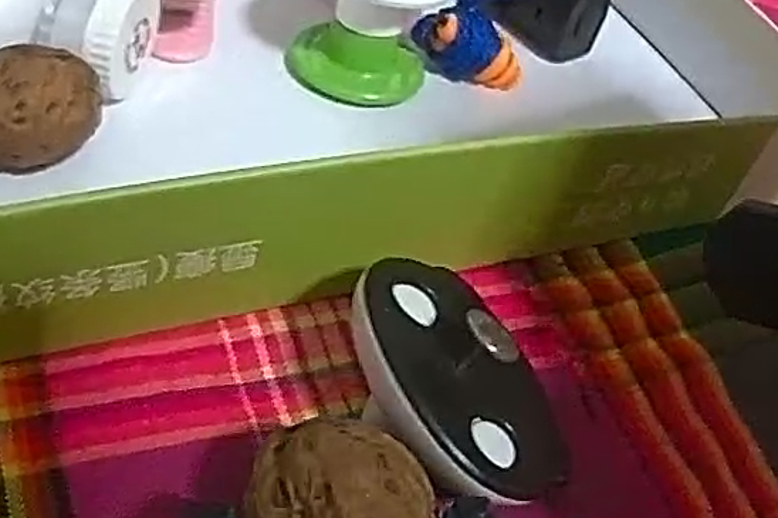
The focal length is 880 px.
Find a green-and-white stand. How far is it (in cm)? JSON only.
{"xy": [361, 21], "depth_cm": 18.8}
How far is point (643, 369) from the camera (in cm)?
16.7
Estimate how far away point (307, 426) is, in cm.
11.8
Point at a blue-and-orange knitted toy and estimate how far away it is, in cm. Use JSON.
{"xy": [474, 43], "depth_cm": 20.5}
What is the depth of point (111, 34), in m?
0.168
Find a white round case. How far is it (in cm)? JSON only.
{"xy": [112, 21], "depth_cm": 16.7}
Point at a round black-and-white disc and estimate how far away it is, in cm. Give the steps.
Pixel: (460, 376)
Edge pixels: (363, 274), (538, 498)
Size in the image = √((538 − 363)² + (498 − 274)²) = 284 px
Real size ≈ 4.4 cm
Distance = focal length × real size ÷ size in the image = 880 × 4.4 ÷ 284 = 13.6 cm
